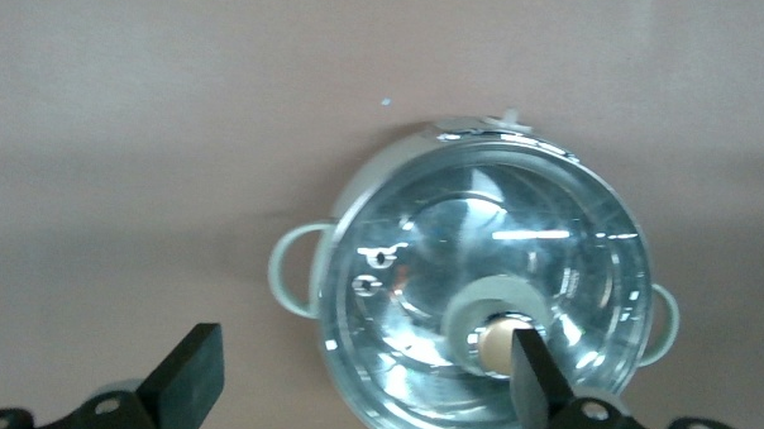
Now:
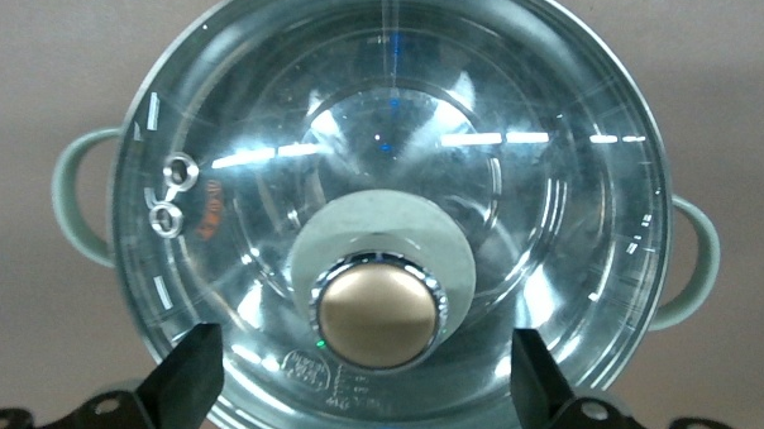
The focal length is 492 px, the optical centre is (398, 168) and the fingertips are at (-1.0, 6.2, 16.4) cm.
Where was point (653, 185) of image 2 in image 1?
[640, 270]
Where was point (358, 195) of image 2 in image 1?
[488, 278]
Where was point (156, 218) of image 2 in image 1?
[359, 285]
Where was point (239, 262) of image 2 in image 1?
[396, 310]
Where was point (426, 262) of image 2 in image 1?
[533, 316]
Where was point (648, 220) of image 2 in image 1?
[637, 294]
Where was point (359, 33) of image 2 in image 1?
[454, 170]
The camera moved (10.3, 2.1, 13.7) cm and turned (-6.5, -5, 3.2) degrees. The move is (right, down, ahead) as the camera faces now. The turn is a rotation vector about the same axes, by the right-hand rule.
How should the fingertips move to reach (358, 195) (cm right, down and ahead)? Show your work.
Same point in image 1: (488, 278)
Lens distortion: small
Without the rotation = (488, 278) rotated by (6.5, 5, -3.2) degrees = (536, 216)
Parallax in x = 536 - 358 = 178 px
Pixels from centre = 536 - 398 = 138 px
Depth = (focal length * move right - pixels from centre * move ahead) / parallax = (492 * 10.3 - 138 * 13.7) / 178 = (5067.6 - 1890.6) / 178 = 3177 / 178 = 17.8 cm
Right of the camera = (x - centre x) * depth / focal length = (358 - 398) * 17.8 / 492 = -1.4 cm
Down from the camera = (y - centre y) * depth / focal length = (195 - 168) * 17.8 / 492 = 1.0 cm
Offset = (right, down, depth) - fingertips = (-1.4, 1.0, 17.8) - (-1.0, 6.2, 16.4) = (-0.4, -5.2, 1.4) cm
Is that point where the fingertips would close? no
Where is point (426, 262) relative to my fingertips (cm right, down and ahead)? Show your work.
Same point in image 1: (533, 316)
Lens distortion: small
Without the rotation = (533, 316) rotated by (6.5, 5, -3.2) degrees = (583, 251)
Parallax in x = 583 - 426 = 157 px
Pixels from centre = 583 - 398 = 185 px
Depth = (focal length * move right - pixels from centre * move ahead) / parallax = (492 * 10.3 - 185 * 13.7) / 157 = (5067.6 - 2534.5) / 157 = 2533.1 / 157 = 16.1 cm
Right of the camera = (x - centre x) * depth / focal length = (426 - 398) * 16.1 / 492 = 0.9 cm
Down from the camera = (y - centre y) * depth / focal length = (262 - 168) * 16.1 / 492 = 3.1 cm
Offset = (right, down, depth) - fingertips = (0.9, 3.1, 16.1) - (-1.0, 6.2, 16.4) = (1.9, -3.1, -0.3) cm
Is that point where the fingertips would close? no
